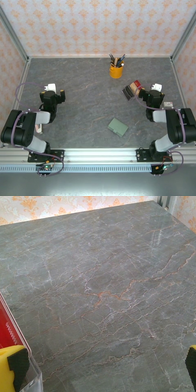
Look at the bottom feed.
the point at (50, 344) camera range = 0.173 m.
the point at (50, 344) ↔ the point at (172, 279) distance = 0.180 m.
estimated depth of the point at (7, 229) = 0.343 m.
